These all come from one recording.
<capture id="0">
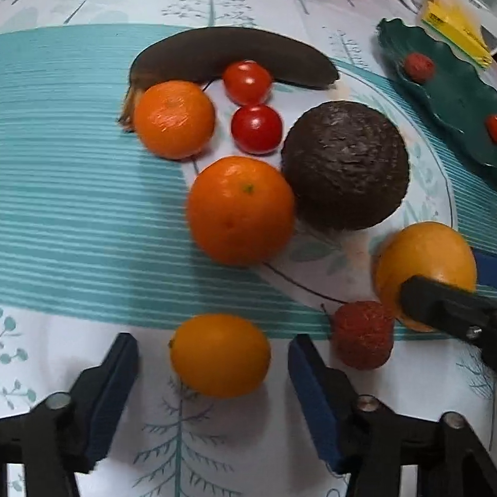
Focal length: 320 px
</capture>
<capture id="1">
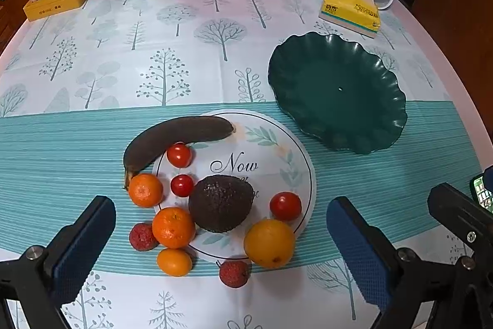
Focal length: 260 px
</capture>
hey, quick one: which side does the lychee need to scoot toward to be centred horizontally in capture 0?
left
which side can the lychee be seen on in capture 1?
left
